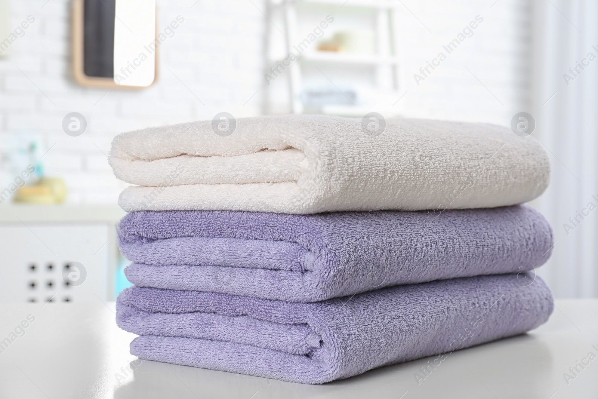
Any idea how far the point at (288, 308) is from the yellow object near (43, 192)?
147.1 centimeters
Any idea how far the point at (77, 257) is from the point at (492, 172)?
118.2 centimeters
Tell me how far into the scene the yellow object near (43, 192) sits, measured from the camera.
206.3 centimeters
